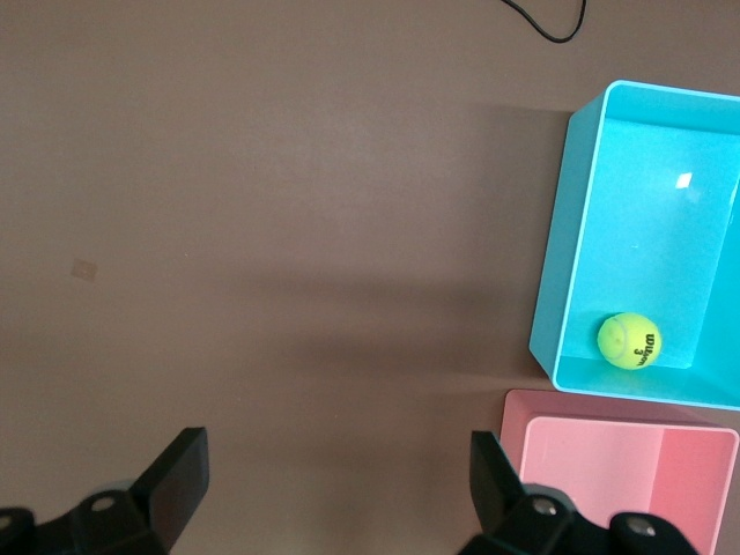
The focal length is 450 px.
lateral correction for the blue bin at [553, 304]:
right
